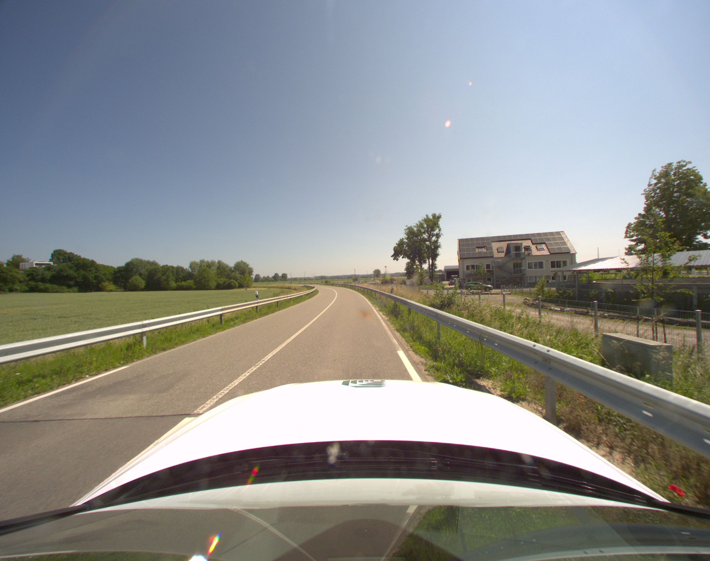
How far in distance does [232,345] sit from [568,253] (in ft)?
188

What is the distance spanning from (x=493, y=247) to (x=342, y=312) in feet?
161

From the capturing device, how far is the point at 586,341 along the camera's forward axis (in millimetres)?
4697

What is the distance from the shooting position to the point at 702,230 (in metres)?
30.3

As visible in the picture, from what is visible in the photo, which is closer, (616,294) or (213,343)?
(213,343)

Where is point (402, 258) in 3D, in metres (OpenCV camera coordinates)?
(12.30, -5.97, 77.47)

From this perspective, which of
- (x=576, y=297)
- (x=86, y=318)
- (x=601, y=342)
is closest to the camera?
(x=601, y=342)

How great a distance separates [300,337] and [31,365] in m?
5.77

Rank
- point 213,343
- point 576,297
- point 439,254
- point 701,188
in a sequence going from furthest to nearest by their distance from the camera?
point 439,254 → point 701,188 → point 576,297 → point 213,343

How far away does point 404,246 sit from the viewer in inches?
2839

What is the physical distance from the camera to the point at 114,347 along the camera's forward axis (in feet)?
24.5

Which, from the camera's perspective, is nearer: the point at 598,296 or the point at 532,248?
the point at 598,296

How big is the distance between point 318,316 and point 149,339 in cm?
641

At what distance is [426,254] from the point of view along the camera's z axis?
76.5m

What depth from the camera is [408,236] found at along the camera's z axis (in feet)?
223

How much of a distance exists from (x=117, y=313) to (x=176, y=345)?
2749 cm

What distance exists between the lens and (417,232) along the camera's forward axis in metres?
62.0

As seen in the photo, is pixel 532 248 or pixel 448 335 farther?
pixel 532 248

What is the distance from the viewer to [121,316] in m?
24.9

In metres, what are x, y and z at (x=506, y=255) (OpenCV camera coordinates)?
(27.95, -4.50, 50.84)

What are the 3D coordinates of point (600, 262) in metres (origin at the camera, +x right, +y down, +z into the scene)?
(18.02, -1.24, 19.92)

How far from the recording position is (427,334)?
6966mm

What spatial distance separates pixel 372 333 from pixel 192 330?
7.45 metres
